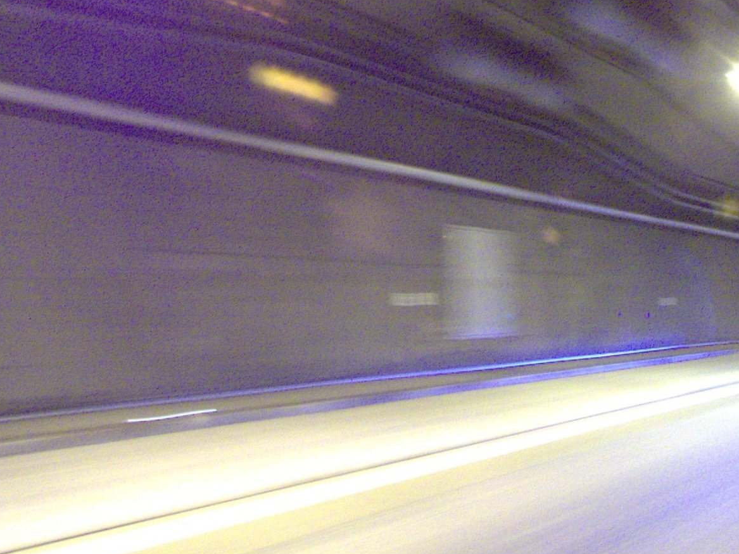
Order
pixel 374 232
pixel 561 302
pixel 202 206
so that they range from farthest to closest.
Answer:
pixel 561 302
pixel 374 232
pixel 202 206

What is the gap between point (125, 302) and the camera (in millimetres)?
7627

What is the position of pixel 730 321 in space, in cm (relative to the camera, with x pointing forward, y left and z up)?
(2033, -1166, -139)

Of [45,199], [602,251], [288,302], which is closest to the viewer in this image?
[45,199]

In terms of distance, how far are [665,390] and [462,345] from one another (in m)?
3.51

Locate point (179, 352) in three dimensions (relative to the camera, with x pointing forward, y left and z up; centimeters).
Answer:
(804, 244, -93)

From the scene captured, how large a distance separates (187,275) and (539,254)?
8110 mm

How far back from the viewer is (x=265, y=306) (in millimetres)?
8945

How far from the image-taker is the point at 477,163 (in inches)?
486

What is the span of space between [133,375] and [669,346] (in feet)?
48.1

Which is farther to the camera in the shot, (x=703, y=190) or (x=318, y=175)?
(x=703, y=190)

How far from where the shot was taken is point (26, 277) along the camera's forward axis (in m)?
6.92

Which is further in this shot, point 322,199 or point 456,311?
point 456,311

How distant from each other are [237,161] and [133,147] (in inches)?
57.1

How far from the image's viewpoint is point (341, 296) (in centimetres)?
991

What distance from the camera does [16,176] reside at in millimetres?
6927

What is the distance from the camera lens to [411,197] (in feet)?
36.2

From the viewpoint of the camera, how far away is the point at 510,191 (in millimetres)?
12484

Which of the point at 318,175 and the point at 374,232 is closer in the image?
the point at 318,175

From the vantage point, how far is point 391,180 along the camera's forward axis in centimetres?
1074

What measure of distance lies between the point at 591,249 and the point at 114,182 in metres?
11.1

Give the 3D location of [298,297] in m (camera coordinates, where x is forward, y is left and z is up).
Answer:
(9.35, 1.06, -0.29)

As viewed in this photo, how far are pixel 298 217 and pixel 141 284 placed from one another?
258 cm
